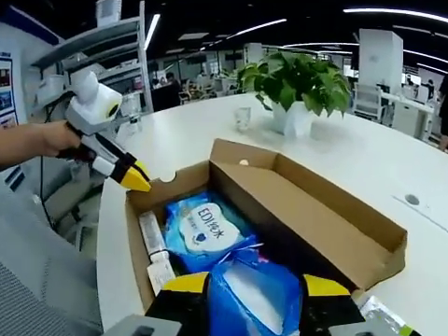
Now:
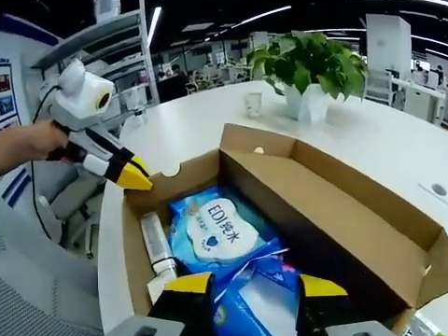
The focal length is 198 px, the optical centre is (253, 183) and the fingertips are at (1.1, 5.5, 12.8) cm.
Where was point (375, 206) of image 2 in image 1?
[344, 212]
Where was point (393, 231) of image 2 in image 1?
[359, 234]
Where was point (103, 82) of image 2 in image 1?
[113, 94]
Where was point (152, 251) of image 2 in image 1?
[149, 244]
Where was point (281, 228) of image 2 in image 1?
[258, 227]
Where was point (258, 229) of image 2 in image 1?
[239, 228]
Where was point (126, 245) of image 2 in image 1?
[130, 235]
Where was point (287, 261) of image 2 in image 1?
[263, 254]
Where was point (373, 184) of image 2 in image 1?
[344, 194]
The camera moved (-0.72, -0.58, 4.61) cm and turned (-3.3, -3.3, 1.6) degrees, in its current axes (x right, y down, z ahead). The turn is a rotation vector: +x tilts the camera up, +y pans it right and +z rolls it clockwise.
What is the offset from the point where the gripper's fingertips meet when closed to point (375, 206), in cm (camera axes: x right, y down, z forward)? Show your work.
In image 1: (344, 212)
Lens distortion: too large to triangulate
Depth by eye ~ 24.0 cm
Right of the camera ~ 17.2 cm
Down from the camera ~ 3.3 cm
Offset = (right, down, depth) - fingertips = (17.2, 3.3, 24.0) - (1.1, 5.5, 12.8) = (16.1, -2.2, 11.2) cm
Between the fingers? no
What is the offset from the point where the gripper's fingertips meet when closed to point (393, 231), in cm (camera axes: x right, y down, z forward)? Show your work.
In image 1: (359, 234)
Lens distortion: too large to triangulate
Depth by eye ~ 19.8 cm
Right of the camera ~ 17.5 cm
Down from the camera ~ 6.1 cm
Offset = (right, down, depth) - fingertips = (17.5, 6.1, 19.8) - (1.1, 5.5, 12.8) = (16.4, 0.6, 7.0) cm
Between the fingers? no
